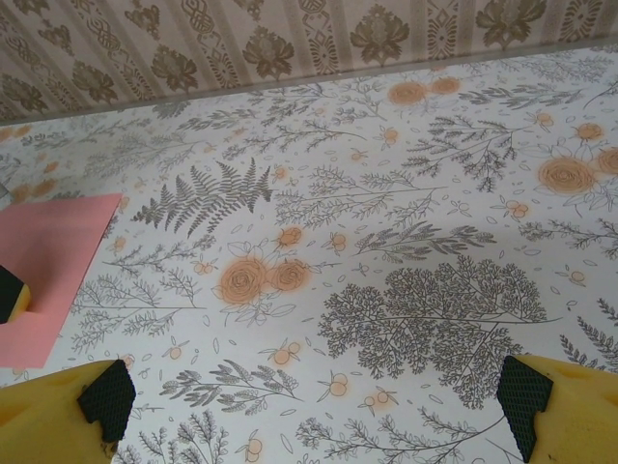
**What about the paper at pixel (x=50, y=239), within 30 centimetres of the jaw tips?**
no

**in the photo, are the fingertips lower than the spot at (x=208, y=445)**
no

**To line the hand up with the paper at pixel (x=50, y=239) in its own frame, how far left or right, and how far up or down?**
left: 29.1 centimetres / down: 11.2 centimetres

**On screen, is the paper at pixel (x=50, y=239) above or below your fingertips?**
above

